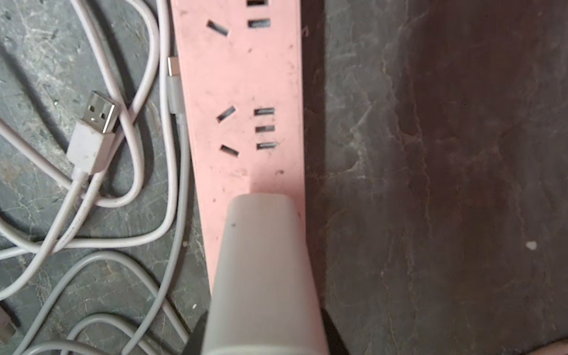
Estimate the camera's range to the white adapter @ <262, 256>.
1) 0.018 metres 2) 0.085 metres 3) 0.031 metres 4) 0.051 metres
2
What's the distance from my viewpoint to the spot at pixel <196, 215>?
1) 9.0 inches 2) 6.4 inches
2
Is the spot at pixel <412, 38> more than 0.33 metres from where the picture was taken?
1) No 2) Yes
1
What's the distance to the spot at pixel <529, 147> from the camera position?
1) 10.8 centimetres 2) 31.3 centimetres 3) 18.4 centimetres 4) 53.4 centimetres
3
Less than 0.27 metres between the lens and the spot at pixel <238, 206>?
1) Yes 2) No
1
